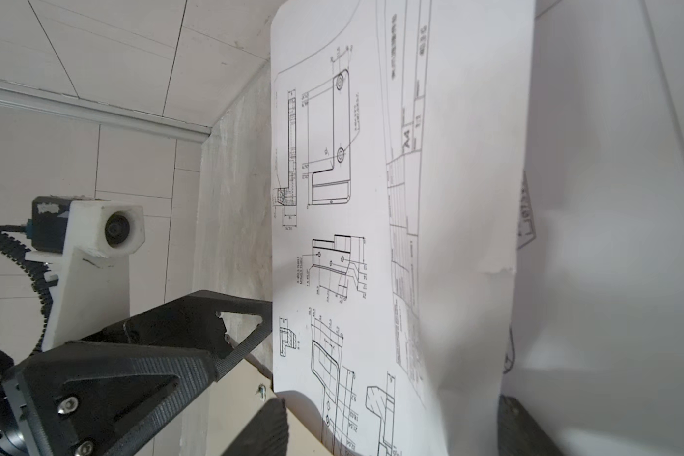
[request] Which way, and how far, should the hand shift sideways to be centered on the sheet at pixel column 401, row 39?
[reply] Right by 0.2 inches
[request] Looking down the gripper's axis, how far ahead of the tips is the sheet at pixel column 401, row 39?
[reply] 2.9 inches
[request] Please tell me how far I should go up or down in the gripper's own frame to center on the sheet at pixel column 401, row 39.
[reply] Up by 3.5 inches
